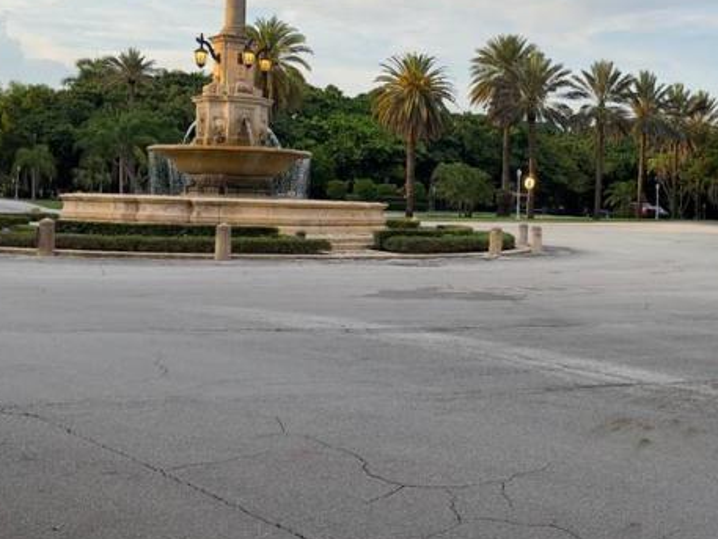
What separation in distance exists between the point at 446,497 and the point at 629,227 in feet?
177

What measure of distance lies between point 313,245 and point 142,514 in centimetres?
2141

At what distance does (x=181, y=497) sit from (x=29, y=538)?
80 centimetres

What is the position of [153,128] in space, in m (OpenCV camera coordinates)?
(-15.33, -10.74, 80.26)

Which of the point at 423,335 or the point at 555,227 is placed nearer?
the point at 423,335

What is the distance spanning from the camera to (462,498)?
17.9 ft

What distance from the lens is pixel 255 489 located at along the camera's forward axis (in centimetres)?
563

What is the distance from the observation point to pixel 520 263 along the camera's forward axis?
25.9m

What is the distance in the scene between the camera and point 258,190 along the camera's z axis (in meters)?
35.1

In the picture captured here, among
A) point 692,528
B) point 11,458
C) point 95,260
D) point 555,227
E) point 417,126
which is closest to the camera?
point 692,528

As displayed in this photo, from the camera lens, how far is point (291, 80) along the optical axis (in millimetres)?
70415

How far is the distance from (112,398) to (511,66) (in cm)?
6781

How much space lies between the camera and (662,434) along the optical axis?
6.85m

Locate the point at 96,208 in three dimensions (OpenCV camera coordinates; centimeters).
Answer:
(-752, -184, 3135)

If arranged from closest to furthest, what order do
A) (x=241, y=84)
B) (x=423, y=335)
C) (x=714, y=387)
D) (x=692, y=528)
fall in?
(x=692, y=528) < (x=714, y=387) < (x=423, y=335) < (x=241, y=84)

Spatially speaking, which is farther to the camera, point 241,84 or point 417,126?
point 417,126

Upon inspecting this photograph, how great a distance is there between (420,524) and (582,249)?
29.4 metres

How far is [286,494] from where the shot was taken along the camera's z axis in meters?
5.56

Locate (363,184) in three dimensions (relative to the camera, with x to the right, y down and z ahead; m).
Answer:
(0.40, -6.26, 76.84)

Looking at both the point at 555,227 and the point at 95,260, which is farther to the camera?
the point at 555,227

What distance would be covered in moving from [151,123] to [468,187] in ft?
80.2

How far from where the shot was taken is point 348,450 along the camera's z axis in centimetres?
644

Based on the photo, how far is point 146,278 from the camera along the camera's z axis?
1915cm
